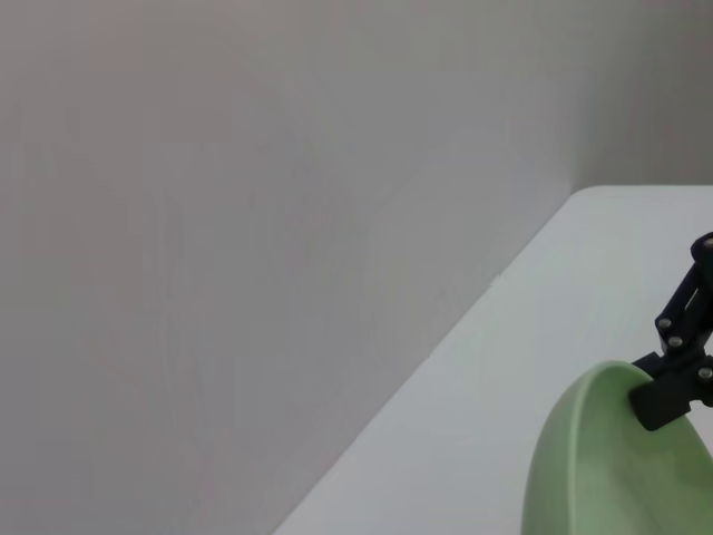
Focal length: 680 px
<question>What's the distance from my viewpoint to the spot at (461, 456)?</question>
<answer>0.53 metres</answer>
<question>Give the depth of the spot at (147, 196) relative to the camera.</question>
<answer>0.42 metres</answer>
<question>Of the spot at (90, 487) and the spot at (371, 386), which lies nearer to the camera?</question>
<answer>the spot at (90, 487)</answer>
<question>For this image, is the spot at (40, 151) less than 0.9 metres away from the camera? Answer yes or no.</question>
<answer>yes</answer>
<question>depth check: the spot at (332, 361) beyond the spot at (474, 239)? Answer yes or no.</question>
<answer>no</answer>
<question>Q: distance between the spot at (147, 196) and the spot at (474, 239)?</question>
<answer>0.37 metres</answer>
<question>How far would I have to move to get from the spot at (90, 487) to the spot at (461, 456) in a straight line?</question>
<answer>0.27 metres</answer>
